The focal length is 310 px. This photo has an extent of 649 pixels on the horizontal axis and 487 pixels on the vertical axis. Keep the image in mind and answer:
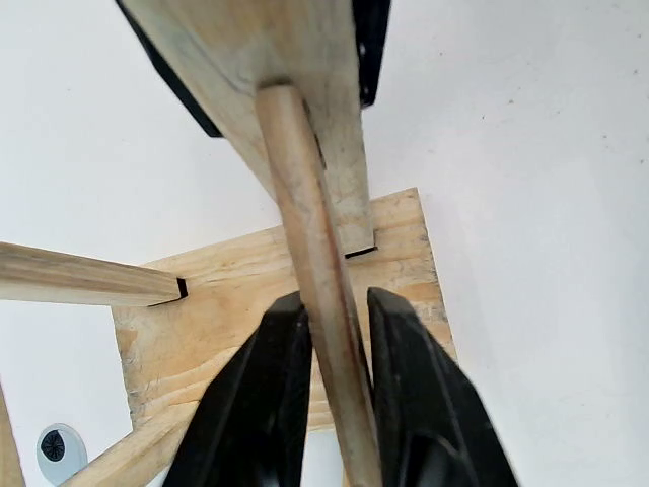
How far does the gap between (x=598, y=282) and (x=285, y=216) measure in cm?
19.4

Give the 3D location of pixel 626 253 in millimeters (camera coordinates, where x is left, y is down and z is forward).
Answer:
(-168, -8, 175)

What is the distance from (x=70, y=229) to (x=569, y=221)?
356 mm

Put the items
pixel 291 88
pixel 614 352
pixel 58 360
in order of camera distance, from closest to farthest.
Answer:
pixel 291 88 → pixel 614 352 → pixel 58 360

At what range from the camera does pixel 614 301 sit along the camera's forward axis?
175mm

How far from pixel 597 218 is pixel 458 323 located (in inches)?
3.93

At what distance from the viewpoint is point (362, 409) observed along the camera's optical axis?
8.4 centimetres

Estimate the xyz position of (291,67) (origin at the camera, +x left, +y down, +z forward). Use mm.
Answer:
(9, -44, 67)

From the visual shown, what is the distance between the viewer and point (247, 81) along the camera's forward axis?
0.068 meters

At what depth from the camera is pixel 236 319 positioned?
0.598 feet

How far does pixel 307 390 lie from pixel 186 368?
0.442ft

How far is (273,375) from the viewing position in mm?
63

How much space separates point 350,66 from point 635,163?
0.201 meters

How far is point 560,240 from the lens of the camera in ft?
0.595

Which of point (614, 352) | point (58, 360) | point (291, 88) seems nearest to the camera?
point (291, 88)

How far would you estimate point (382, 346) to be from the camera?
7.1 centimetres

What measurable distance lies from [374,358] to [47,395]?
0.305 metres

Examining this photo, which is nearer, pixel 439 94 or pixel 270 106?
pixel 270 106

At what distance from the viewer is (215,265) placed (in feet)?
0.618

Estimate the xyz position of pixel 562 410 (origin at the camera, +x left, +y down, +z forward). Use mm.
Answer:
(-133, 83, 178)

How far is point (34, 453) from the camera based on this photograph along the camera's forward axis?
9.69 inches

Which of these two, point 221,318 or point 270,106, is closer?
point 270,106

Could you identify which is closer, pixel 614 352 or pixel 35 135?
pixel 614 352
